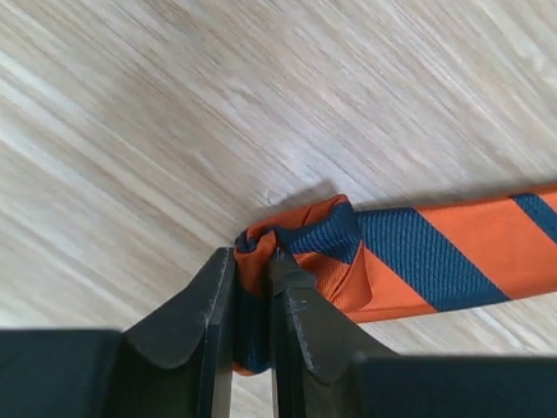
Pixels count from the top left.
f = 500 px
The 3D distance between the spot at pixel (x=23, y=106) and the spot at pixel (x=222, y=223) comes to 7 centimeters.
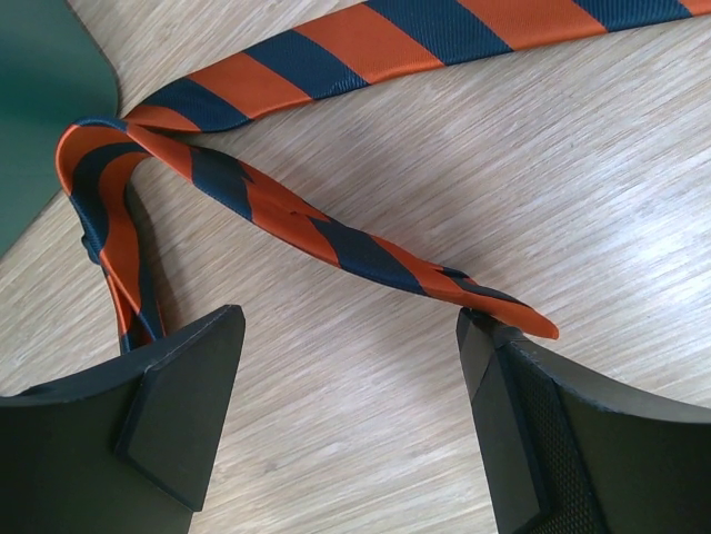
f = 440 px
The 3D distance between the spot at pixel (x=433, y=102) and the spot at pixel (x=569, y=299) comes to 10 centimeters.
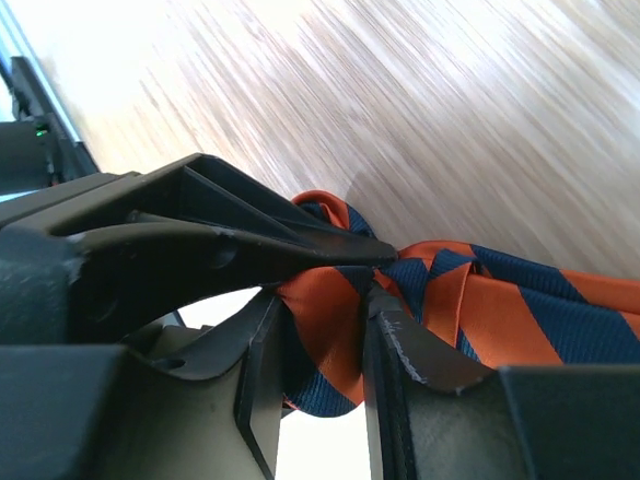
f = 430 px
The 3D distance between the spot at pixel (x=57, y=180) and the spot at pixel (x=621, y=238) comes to 42 centimeters.
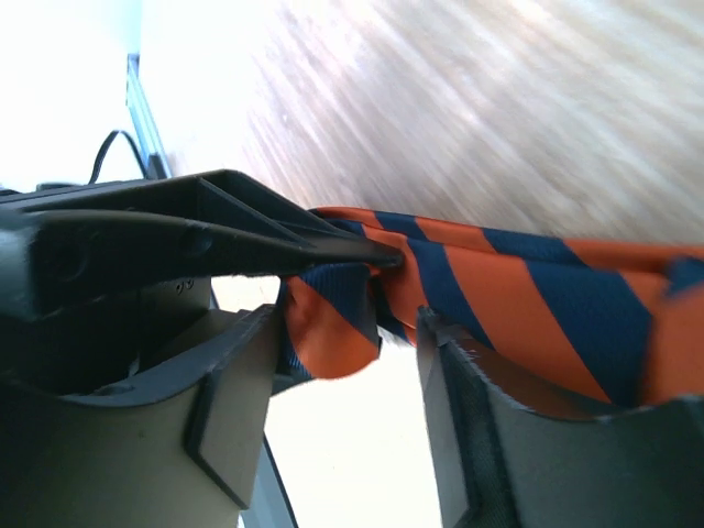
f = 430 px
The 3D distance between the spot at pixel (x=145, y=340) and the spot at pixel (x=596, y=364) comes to 14 centimeters.
